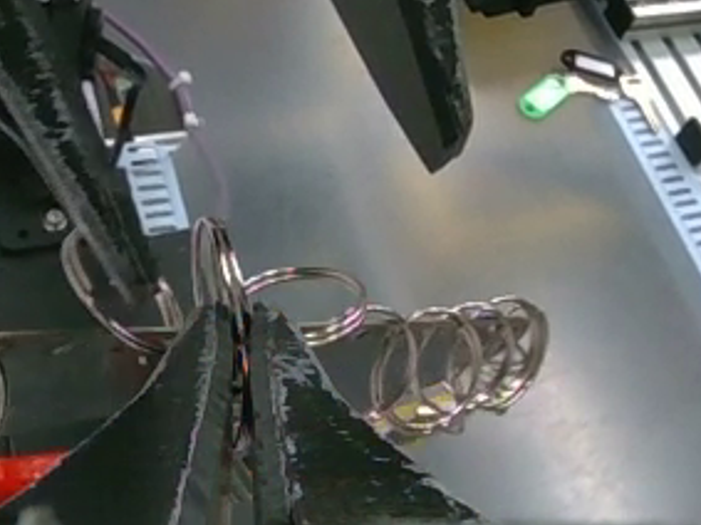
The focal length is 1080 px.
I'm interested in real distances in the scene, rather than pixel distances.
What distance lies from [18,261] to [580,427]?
0.354 metres

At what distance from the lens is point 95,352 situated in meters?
0.614

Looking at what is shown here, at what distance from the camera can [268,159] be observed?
28.17 inches

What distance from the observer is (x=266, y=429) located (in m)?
0.100

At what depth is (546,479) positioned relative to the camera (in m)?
0.648

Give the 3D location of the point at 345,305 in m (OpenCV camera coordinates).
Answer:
(-0.005, 0.026, 0.672)

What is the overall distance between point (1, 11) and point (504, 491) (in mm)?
558

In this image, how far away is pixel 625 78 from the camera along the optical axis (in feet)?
2.744

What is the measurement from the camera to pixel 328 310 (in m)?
0.668

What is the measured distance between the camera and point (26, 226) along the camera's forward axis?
642mm

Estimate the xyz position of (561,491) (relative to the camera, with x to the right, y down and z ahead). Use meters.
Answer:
(0.120, 0.132, 0.646)

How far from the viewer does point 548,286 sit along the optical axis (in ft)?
2.361

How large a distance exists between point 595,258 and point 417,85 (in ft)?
2.026

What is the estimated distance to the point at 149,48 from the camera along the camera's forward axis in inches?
29.06

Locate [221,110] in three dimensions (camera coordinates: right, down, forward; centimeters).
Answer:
(-8.9, -10.4, 72.7)
